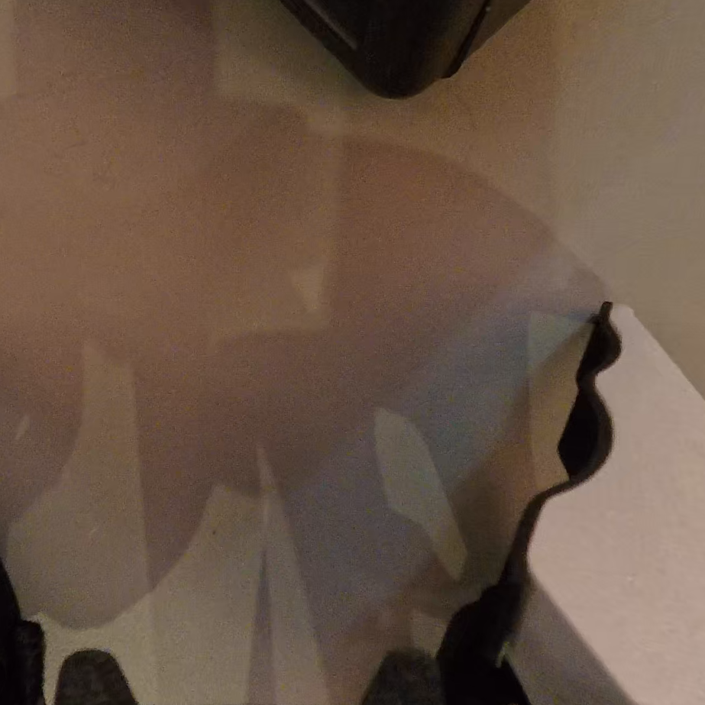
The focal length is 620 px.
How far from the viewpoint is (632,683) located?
0.214ft

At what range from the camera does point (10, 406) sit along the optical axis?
0.417ft

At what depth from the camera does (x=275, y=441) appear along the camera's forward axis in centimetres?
13.6

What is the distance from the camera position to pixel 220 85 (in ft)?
0.47

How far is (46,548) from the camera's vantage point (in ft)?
0.41

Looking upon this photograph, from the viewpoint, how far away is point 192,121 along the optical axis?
14.2cm

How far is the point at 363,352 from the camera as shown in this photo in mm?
142

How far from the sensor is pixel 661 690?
0.214 feet
